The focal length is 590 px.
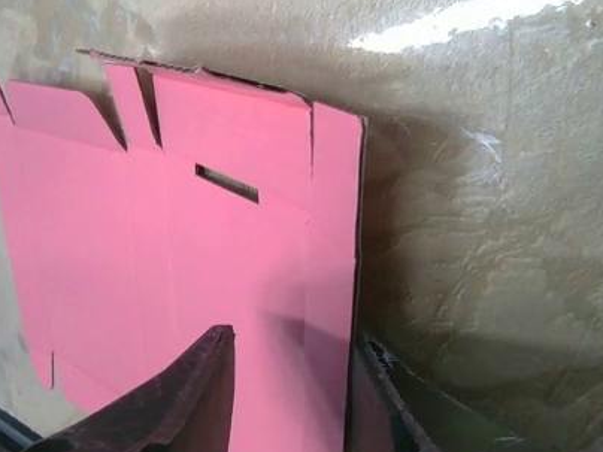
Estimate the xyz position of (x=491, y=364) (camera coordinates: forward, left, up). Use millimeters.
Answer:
(124, -41, -30)

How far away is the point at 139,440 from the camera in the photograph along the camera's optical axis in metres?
0.075

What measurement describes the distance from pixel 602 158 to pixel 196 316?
139mm

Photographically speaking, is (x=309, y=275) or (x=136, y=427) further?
(x=309, y=275)

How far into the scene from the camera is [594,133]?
0.326 feet

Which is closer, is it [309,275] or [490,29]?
[490,29]

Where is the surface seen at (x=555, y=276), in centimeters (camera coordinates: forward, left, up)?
(11.0, -4.7, -1.0)

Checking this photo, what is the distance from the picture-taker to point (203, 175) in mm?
179

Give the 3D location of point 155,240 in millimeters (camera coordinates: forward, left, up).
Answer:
(208, 52, -5)

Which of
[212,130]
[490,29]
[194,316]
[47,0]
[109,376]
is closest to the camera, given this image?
[490,29]

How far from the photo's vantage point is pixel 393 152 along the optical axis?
5.12 inches

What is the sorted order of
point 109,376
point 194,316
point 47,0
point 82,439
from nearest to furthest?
point 82,439
point 194,316
point 47,0
point 109,376

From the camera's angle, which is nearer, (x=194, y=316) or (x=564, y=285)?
(x=564, y=285)

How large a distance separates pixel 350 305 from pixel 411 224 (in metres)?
0.023

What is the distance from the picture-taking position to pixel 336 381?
14.7 centimetres

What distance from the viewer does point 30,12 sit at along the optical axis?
0.243 metres

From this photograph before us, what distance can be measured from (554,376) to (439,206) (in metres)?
0.041

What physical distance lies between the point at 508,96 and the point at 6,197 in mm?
265

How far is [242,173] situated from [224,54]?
33 millimetres

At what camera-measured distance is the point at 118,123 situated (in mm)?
209

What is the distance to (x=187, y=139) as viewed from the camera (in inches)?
6.88

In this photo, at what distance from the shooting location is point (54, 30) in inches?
9.11
